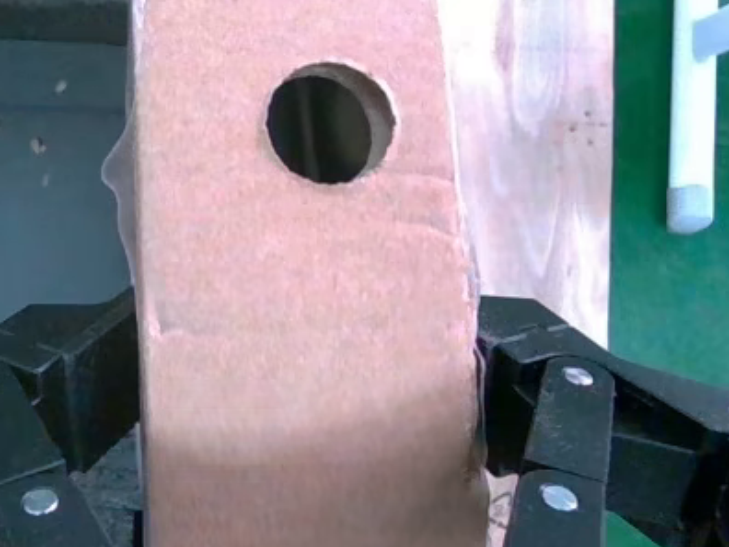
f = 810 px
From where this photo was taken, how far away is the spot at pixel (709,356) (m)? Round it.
Around 1.31 meters.
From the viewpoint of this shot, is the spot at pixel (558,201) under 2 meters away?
Yep.
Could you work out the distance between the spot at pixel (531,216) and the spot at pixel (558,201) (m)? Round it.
Just about 0.05 meters.
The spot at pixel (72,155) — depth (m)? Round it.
Estimated at 0.47 meters.
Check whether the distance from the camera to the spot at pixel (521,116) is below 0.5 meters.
Nope.
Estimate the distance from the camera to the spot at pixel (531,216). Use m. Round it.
Its depth is about 1.17 meters.
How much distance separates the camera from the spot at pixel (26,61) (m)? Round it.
Around 0.44 meters.
